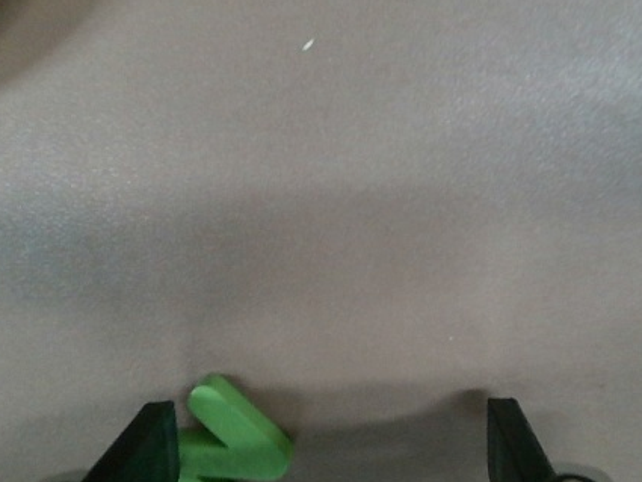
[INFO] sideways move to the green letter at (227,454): Left by 2.7 centimetres.
